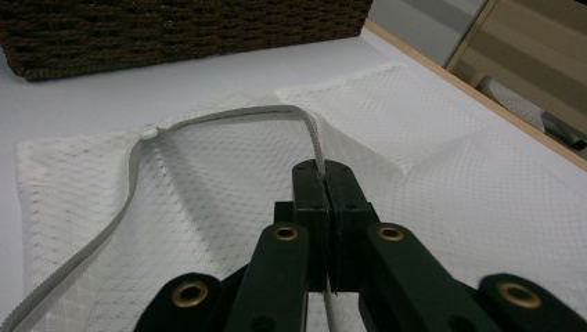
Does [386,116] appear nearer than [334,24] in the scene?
Yes

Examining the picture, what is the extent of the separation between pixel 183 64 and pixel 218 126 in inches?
3.63

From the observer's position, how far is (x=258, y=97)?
26.1cm

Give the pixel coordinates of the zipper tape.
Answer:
[314,141]

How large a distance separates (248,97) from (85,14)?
0.415 feet

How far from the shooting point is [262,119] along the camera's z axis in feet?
0.772

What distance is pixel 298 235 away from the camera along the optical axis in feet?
0.231

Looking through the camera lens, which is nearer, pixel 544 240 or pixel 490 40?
pixel 544 240

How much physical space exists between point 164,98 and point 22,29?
0.091 m

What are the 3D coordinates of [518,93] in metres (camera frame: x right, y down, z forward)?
(0.868, -0.279, 1.149)

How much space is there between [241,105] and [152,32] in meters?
0.092

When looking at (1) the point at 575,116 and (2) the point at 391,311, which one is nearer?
(2) the point at 391,311

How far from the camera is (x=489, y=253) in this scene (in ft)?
0.651

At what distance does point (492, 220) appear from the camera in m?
0.221

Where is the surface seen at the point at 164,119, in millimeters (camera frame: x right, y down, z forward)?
(-94, -34, 219)

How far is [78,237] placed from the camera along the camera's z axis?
5.82 inches

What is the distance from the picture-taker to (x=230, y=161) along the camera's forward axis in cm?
20.4

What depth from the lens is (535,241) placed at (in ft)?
0.711
